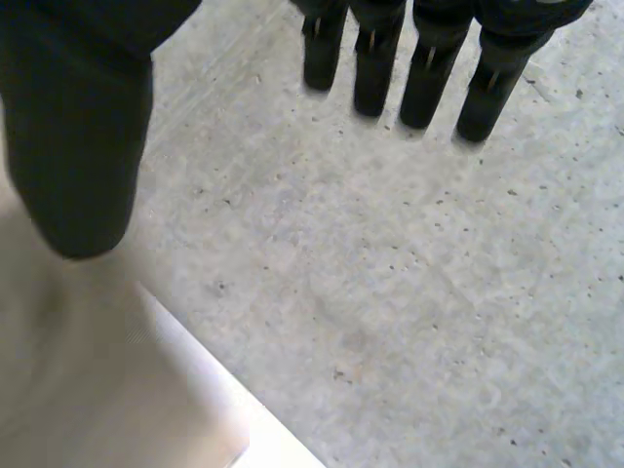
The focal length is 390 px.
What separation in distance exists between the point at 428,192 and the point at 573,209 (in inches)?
7.52

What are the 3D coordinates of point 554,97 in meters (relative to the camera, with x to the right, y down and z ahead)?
(0.322, -0.175, 0.498)

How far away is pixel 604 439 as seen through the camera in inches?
20.05

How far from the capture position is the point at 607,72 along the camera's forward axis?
49.3 cm

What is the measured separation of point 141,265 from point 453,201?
0.440 m

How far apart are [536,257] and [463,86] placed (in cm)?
24.8

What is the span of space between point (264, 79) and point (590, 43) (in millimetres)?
427

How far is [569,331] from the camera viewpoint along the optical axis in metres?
0.507

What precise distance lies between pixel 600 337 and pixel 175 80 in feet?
2.203

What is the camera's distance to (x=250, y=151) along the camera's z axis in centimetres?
52.6

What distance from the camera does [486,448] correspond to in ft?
1.708

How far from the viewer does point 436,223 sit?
1.686ft

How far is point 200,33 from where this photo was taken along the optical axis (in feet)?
1.721

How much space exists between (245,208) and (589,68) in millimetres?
488

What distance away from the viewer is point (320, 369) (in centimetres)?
53.1

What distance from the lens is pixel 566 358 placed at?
0.509 m

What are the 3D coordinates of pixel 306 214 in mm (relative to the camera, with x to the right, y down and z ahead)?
(-3, -22, 524)

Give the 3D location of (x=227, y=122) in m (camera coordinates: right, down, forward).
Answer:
(-0.111, -0.149, 0.527)
